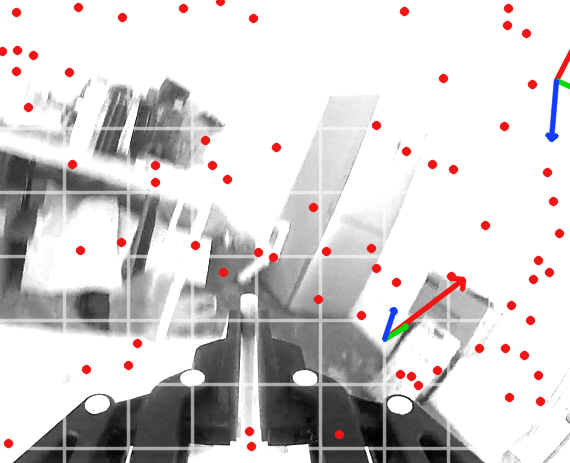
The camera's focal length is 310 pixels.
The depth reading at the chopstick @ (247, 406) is 0.11 m.
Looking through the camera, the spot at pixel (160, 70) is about 1.74 m away.
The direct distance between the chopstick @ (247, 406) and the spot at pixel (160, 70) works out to 2.17 m.
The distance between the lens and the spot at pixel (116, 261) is 1.35 m.
